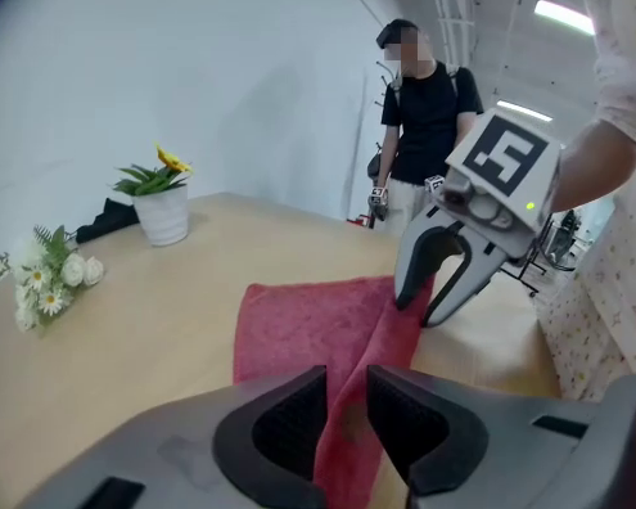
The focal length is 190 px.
[INFO] pixel (375, 94) z distance from camera: 52.4 inches
[INFO] direct distance pixel (402, 125)–pixel (208, 276): 39.8 inches
[INFO] Euclidean distance pixel (239, 170) to pixel (479, 315): 36.8 inches
[INFO] 3D dist pixel (332, 279) to pixel (375, 94): 70.6 inches
[INFO] measured depth of pixel (422, 387): 2.4 inches
[INFO] more distant of pixel (402, 125) / pixel (332, 279): pixel (402, 125)
[INFO] pixel (239, 170) depth from viewpoint: 31.6 inches
[INFO] pixel (479, 315) depth value: 7.5 inches
